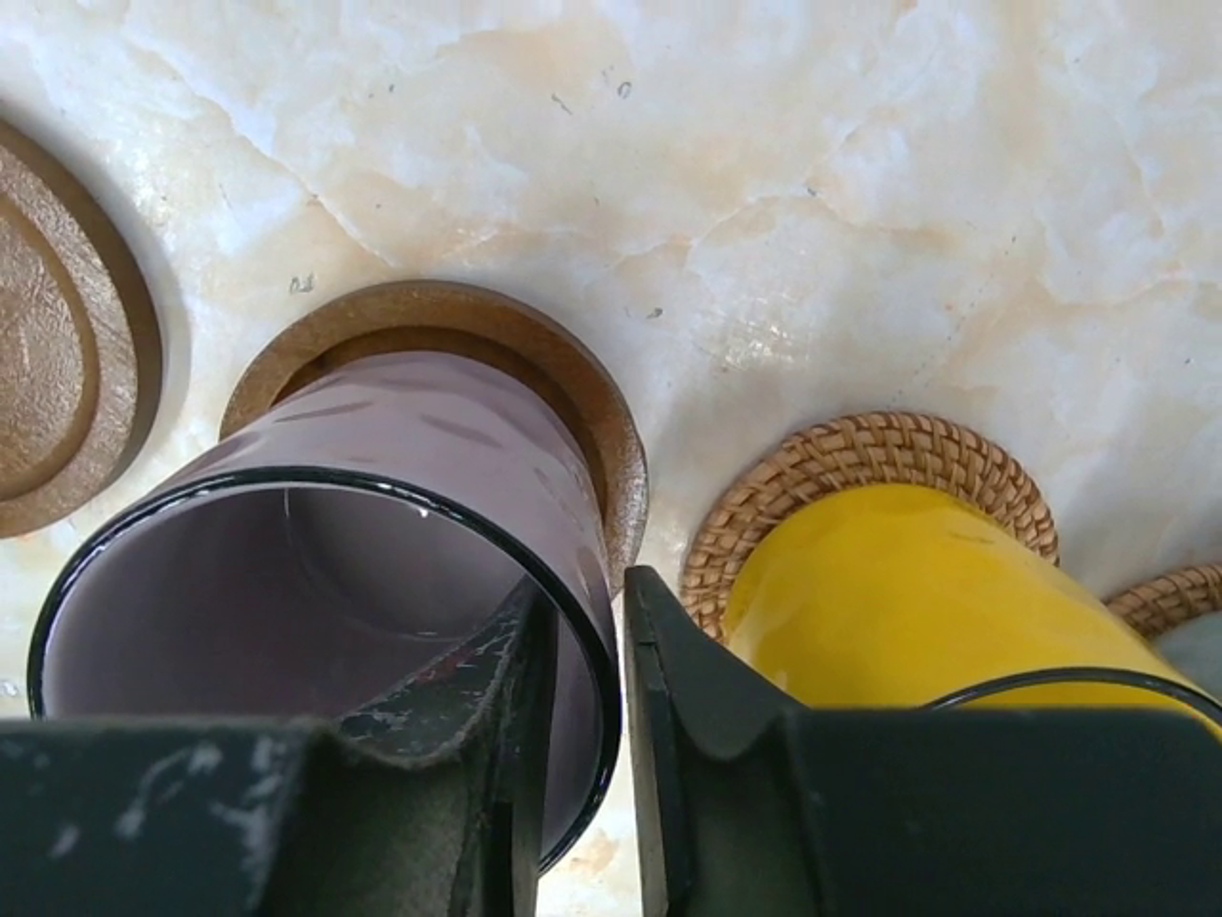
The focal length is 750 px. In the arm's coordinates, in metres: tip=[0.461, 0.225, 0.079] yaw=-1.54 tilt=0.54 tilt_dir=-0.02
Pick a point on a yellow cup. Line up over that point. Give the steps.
Yellow cup: at (888, 597)
Spot straight below the gripper: (588, 485)
Error right in the picture ≈ 0.059 m
Error up in the picture ≈ -0.005 m
Picture right, in the arm's axes = (cos(yaw), sin(yaw)) = (cos(-1.54), sin(-1.54)) = (0.031, -1.000)
Picture up, in the arm's axes = (-sin(yaw), cos(yaw)) = (1.000, 0.031)
Move = error right * picture right + error up * picture up = 0.059 * (0.031, -1.000) + (-0.005) * (1.000, 0.031) = (-0.003, -0.059) m
New position = tip + move = (0.461, 0.225) + (-0.003, -0.059) = (0.458, 0.166) m
Length of the move = sqrt((-0.003)^2 + (-0.059)^2) = 0.059 m
Lined up already (within 0.02 m)? 0.059 >= 0.02, so no
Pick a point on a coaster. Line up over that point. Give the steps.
Coaster: at (860, 449)
Spot straight below the gripper: (588, 485)
Error right in the picture ≈ 0.071 m
Error up in the picture ≈ 0.008 m
Picture right, in the arm's axes = (cos(yaw), sin(yaw)) = (cos(-1.54), sin(-1.54)) = (0.031, -1.000)
Picture up, in the arm's axes = (-sin(yaw), cos(yaw)) = (1.000, 0.031)
Move = error right * picture right + error up * picture up = 0.071 * (0.031, -1.000) + 0.008 * (1.000, 0.031) = (0.010, -0.071) m
New position = tip + move = (0.461, 0.225) + (0.010, -0.071) = (0.471, 0.154) m
Length of the move = sqrt(0.010^2 + (-0.071)^2) = 0.072 m
Lined up already (within 0.02 m)? 0.072 >= 0.02, so no
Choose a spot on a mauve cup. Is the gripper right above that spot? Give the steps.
Mauve cup: at (333, 545)
Spot straight below the gripper: (588, 485)
Error right in the picture ≈ -0.061 m
Error up in the picture ≈ -0.009 m
Picture right, in the arm's axes = (cos(yaw), sin(yaw)) = (cos(-1.54), sin(-1.54)) = (0.031, -1.000)
Picture up, in the arm's axes = (-sin(yaw), cos(yaw)) = (1.000, 0.031)
Move = error right * picture right + error up * picture up = -0.061 * (0.031, -1.000) + (-0.009) * (1.000, 0.031) = (-0.011, 0.061) m
New position = tip + move = (0.461, 0.225) + (-0.011, 0.061) = (0.450, 0.286) m
Length of the move = sqrt((-0.011)^2 + 0.061^2) = 0.062 m
Lined up (within 0.02 m)? 0.062 >= 0.02, so no
